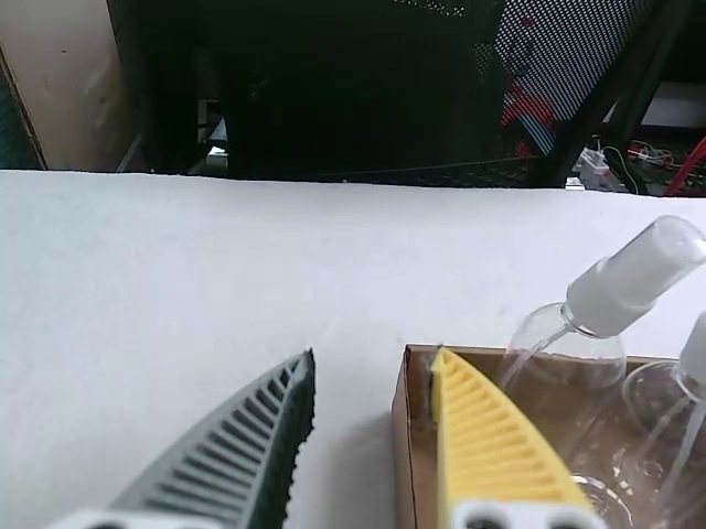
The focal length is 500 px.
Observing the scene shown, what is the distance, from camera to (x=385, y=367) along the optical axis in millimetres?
273

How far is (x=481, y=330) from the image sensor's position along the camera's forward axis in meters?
0.29

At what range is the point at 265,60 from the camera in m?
0.52

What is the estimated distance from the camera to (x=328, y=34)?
49.6 cm

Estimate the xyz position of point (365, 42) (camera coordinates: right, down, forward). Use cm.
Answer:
(2.1, -21.7, 50.2)

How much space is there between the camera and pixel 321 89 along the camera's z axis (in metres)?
0.54

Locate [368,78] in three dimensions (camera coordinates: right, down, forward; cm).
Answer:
(2.6, -19.1, 53.2)

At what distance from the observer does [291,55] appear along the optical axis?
513mm

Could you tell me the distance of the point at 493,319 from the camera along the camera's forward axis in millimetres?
300

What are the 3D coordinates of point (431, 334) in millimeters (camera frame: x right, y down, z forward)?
(51, 44, 290)

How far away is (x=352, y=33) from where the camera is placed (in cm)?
49.5

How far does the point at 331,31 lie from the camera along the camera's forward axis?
1.619 ft

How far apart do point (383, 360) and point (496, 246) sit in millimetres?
123
